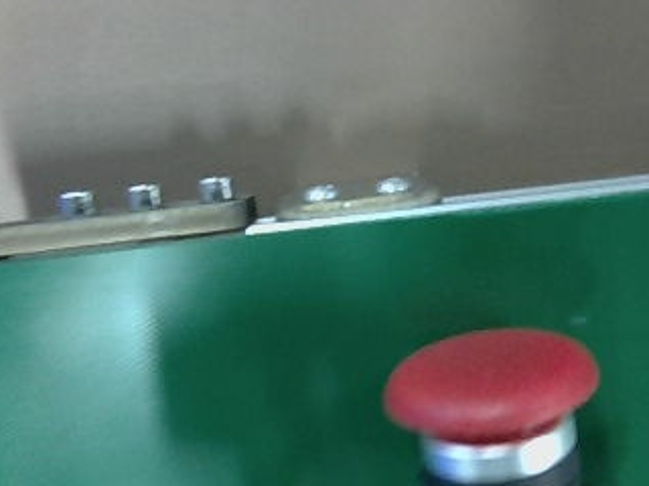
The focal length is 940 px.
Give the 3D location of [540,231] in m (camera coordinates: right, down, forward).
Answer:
(0.043, -0.002, 0.187)

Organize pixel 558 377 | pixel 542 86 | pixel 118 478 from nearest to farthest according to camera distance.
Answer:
pixel 558 377, pixel 118 478, pixel 542 86

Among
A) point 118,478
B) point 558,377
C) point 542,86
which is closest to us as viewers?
point 558,377

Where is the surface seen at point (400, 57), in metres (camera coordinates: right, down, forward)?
(0.020, -0.048, 0.250)

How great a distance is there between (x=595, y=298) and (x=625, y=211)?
19 millimetres

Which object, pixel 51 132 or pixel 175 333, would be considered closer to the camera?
pixel 175 333

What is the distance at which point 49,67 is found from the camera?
0.834ft

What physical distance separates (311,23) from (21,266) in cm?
10.3

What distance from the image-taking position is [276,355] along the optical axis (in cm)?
19.3

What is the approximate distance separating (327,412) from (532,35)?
0.117 metres

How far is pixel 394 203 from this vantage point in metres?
0.189

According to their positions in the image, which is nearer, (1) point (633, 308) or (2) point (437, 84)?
(1) point (633, 308)

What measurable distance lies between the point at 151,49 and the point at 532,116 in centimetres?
10.2

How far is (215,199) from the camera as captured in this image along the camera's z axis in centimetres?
19.3

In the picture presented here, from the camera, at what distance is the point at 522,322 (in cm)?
19.1

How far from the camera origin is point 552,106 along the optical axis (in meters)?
0.250

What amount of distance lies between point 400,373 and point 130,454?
2.35 inches

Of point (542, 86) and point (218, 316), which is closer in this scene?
point (218, 316)

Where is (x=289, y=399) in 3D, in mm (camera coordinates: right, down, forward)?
(-7, 33, 194)

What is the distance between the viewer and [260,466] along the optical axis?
0.197 metres

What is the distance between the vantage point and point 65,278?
0.191 m

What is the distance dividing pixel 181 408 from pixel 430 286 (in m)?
0.058

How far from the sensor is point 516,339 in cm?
18.8
